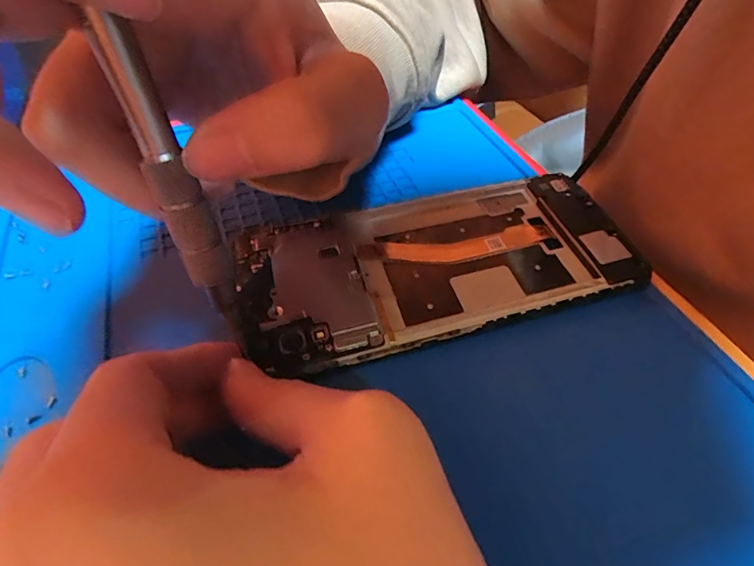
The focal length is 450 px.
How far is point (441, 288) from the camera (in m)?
0.17
